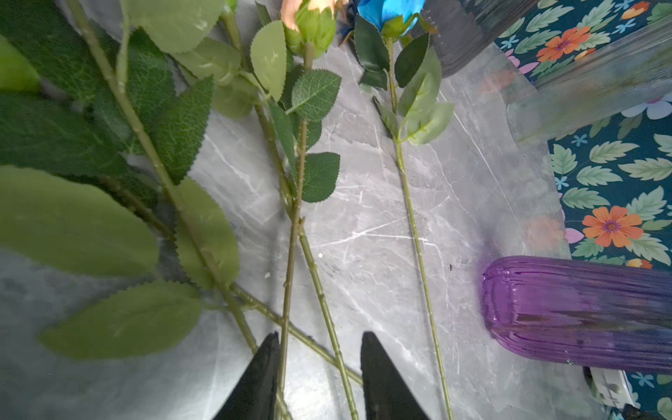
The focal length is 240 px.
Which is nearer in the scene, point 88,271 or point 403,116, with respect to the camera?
point 88,271

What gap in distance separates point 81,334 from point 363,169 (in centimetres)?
18.7

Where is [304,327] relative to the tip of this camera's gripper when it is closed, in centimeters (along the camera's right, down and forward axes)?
(-1.1, 1.7, 5.4)

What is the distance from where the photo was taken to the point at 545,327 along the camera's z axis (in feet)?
0.762

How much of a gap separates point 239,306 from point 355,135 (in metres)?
0.152

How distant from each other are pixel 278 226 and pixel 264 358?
0.274ft

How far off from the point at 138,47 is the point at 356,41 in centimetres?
16.9

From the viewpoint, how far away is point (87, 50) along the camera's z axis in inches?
3.74

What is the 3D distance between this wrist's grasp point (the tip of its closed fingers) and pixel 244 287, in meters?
0.058

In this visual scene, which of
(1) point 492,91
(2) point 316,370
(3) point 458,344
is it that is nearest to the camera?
(2) point 316,370

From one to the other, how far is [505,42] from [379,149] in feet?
1.820

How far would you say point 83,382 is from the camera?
0.304 ft

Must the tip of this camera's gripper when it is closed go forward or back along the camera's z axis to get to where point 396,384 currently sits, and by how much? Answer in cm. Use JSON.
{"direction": "back", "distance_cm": 2.4}

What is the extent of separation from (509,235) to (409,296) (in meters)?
0.259

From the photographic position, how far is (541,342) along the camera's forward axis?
0.779 ft

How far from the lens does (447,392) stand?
0.710 ft

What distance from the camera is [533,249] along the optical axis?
0.409 meters

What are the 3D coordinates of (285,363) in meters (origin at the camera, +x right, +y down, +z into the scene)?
(-0.021, 0.079, 0.132)

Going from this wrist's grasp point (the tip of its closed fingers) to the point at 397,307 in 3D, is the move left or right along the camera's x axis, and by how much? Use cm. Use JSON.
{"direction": "right", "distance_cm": 6.4}

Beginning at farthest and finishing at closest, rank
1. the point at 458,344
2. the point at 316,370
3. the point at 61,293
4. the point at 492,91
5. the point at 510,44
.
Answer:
the point at 510,44
the point at 492,91
the point at 458,344
the point at 316,370
the point at 61,293

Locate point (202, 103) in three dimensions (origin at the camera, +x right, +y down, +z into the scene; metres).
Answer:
(-0.051, -0.043, 0.100)

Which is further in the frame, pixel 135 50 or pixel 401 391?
pixel 135 50

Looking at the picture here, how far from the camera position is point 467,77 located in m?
0.368

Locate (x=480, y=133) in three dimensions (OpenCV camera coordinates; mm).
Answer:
(243, -115, 360)

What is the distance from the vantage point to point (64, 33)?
0.091m

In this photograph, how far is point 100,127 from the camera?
96 millimetres

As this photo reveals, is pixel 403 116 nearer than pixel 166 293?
No
